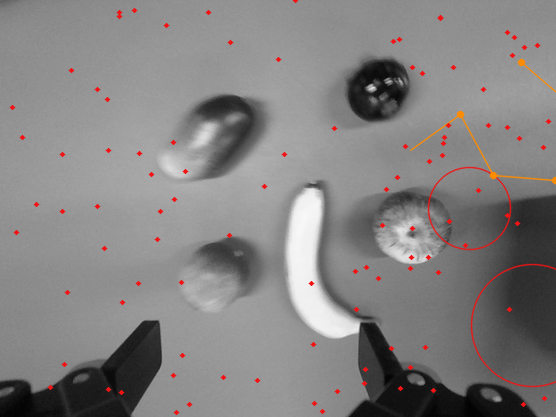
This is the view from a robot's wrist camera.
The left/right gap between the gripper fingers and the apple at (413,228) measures 0.14 metres right.
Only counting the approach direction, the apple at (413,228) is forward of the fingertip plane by 0.16 metres.
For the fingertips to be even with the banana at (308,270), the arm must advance 0.21 metres.
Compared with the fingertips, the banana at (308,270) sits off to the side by 0.04 metres right.
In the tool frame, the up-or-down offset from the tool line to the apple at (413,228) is 0.03 metres up.
